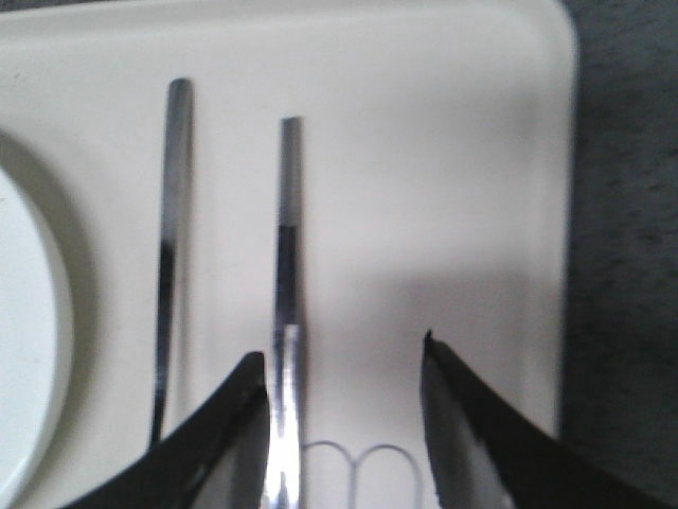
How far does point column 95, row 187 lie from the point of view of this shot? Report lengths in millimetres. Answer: About 208 mm from the camera.
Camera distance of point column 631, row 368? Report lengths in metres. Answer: Looks like 0.17 m.
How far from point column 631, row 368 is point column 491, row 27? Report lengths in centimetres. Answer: Looks like 12 cm.
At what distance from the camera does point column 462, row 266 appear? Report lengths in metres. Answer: 0.18 m from the camera.
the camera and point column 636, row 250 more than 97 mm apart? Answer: Yes.
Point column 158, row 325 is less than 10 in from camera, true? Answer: Yes.
